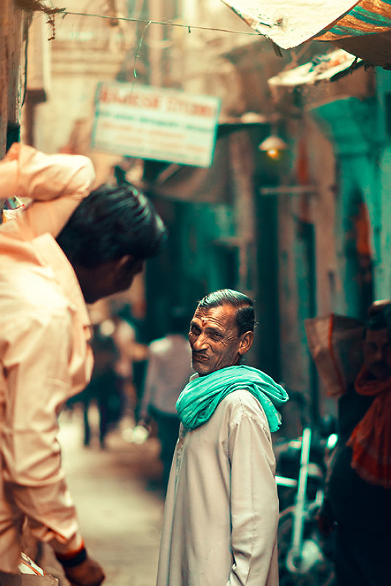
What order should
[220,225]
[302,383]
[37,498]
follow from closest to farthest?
1. [37,498]
2. [302,383]
3. [220,225]

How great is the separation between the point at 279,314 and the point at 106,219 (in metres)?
8.30

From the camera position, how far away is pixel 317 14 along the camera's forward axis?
343cm

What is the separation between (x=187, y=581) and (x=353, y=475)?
1.66 m

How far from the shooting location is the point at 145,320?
20117 millimetres

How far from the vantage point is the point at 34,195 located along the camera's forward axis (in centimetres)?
288

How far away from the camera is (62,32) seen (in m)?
16.8

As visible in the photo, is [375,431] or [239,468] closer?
[239,468]

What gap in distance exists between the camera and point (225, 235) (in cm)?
1351

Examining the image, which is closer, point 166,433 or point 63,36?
point 166,433

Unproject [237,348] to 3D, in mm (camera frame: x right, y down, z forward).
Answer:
(153, 203, 3597)

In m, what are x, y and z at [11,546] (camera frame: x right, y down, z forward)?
(-0.50, 0.69, 2.67)

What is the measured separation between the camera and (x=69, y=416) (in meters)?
17.1

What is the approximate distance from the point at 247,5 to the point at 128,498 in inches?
301

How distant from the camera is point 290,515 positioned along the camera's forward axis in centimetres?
684

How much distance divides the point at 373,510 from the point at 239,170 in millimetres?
7525

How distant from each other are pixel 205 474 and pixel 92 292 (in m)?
0.85

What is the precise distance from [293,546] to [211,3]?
29.6 ft

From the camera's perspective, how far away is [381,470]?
15.7 ft

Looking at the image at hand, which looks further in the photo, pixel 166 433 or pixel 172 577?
pixel 166 433

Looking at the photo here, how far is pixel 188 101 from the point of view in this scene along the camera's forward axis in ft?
26.2

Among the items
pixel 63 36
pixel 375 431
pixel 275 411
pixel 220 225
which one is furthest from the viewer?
pixel 63 36

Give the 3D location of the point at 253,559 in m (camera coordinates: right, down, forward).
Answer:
(0.19, 0.90, 3.29)
